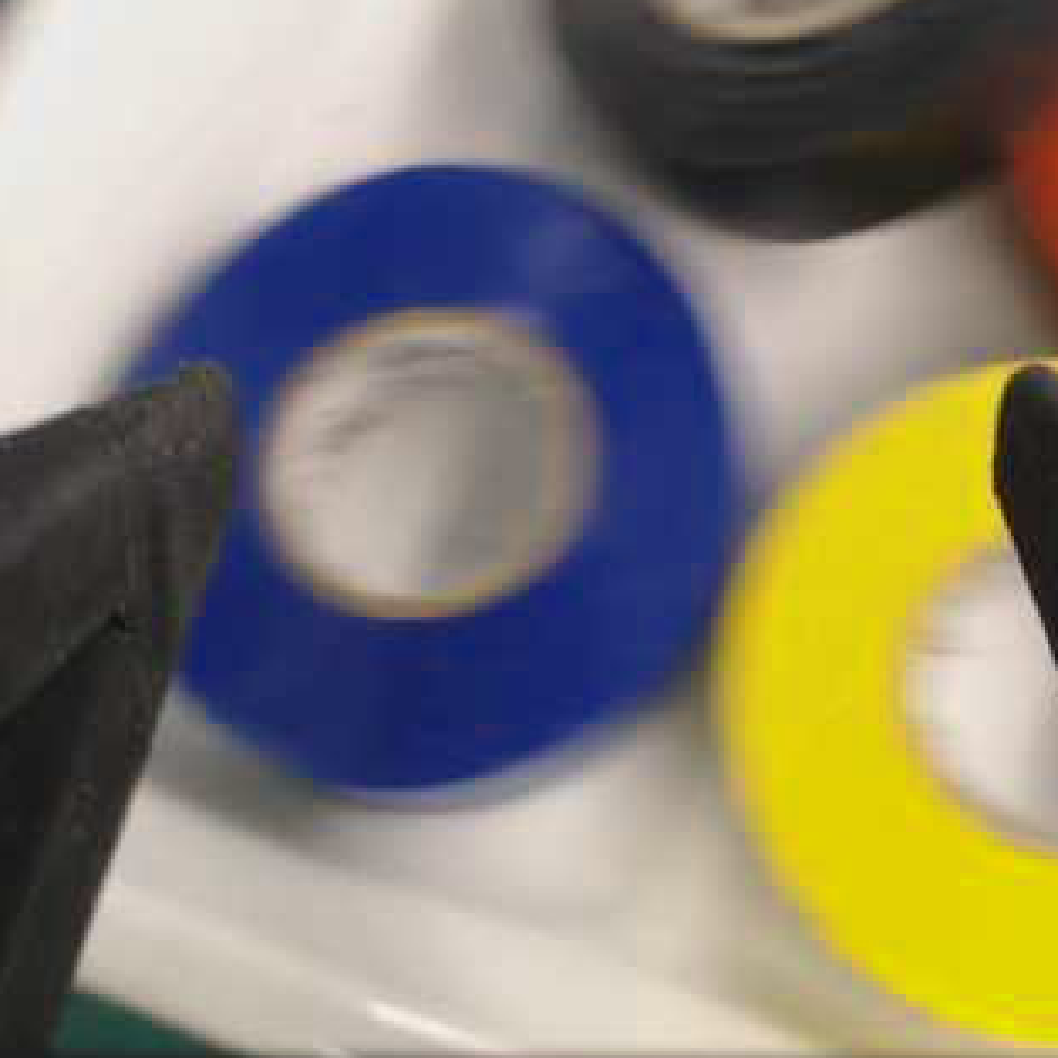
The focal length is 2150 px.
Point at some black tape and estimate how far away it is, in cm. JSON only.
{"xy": [820, 129], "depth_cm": 23.7}
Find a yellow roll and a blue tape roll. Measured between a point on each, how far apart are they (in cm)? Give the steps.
Yellow roll: pixel (982, 928), depth: about 22.0 cm
Blue tape roll: pixel (375, 699), depth: about 23.8 cm
Offset across the image: about 6.7 cm
Depth offset = 23.8 - 22.0 = 1.8 cm
Distance = sqrt(offset across the image^2 + depth offset^2) = sqrt(6.7^2 + 1.8^2) = 6.9 cm
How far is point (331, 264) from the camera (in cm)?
25.8
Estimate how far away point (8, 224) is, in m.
0.249
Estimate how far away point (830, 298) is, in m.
0.262
